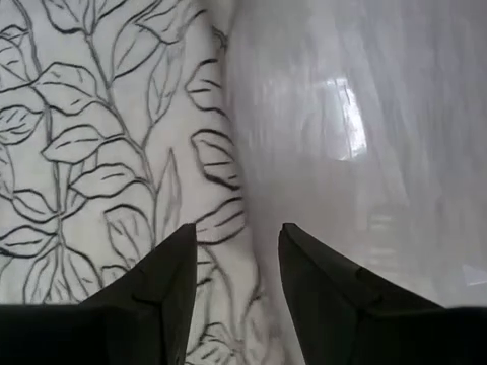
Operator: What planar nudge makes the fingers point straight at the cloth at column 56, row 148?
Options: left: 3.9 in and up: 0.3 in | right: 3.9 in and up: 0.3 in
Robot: left: 3.9 in and up: 0.3 in
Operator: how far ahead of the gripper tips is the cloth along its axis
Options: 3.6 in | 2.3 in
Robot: 3.6 in
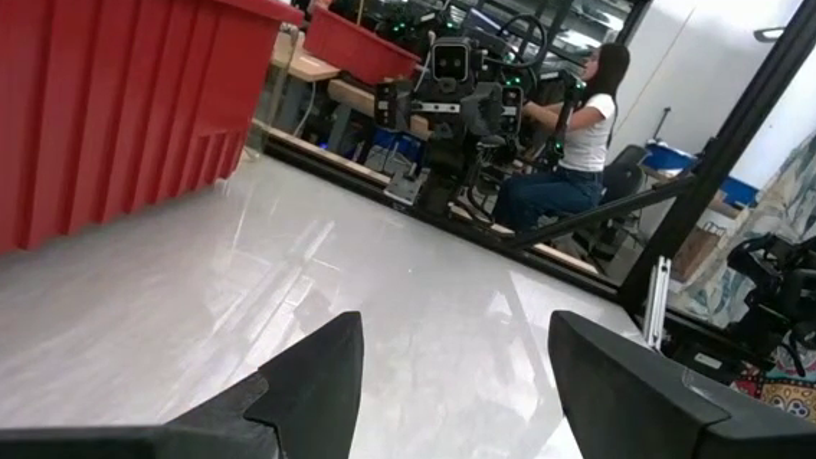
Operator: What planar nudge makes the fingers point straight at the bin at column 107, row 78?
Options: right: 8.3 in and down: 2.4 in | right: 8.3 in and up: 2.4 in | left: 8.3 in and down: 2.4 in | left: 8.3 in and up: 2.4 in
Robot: left: 8.3 in and up: 2.4 in
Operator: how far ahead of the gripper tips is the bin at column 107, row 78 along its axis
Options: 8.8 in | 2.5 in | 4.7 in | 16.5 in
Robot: 8.8 in
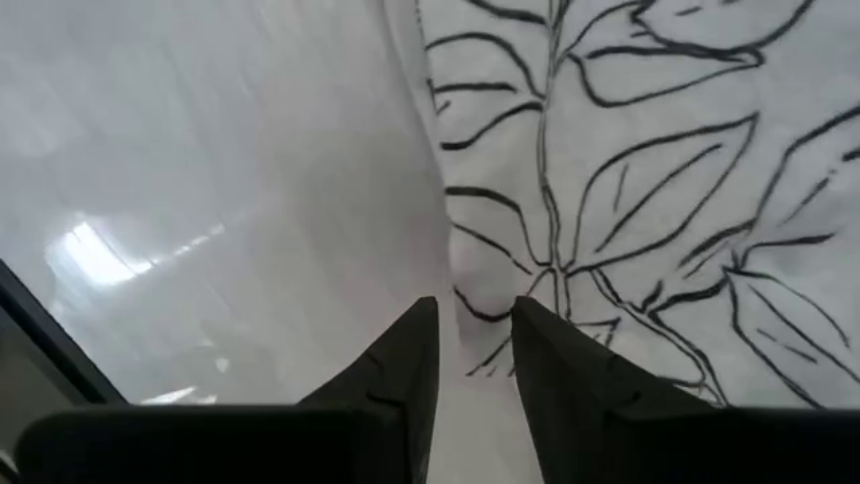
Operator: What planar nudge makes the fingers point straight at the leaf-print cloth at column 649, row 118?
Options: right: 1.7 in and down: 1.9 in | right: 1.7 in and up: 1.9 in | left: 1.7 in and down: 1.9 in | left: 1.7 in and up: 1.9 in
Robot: right: 1.7 in and up: 1.9 in
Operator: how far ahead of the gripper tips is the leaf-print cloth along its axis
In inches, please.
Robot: 0.5 in
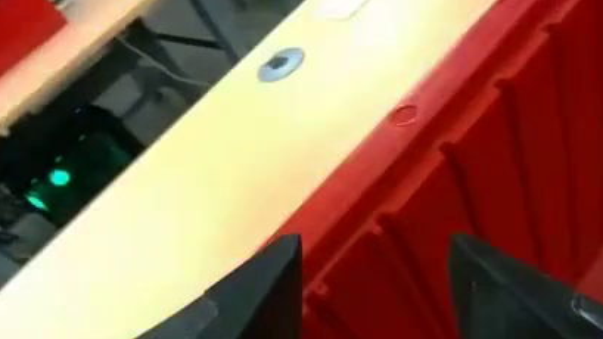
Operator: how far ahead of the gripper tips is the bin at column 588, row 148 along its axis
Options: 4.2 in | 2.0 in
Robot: 4.2 in
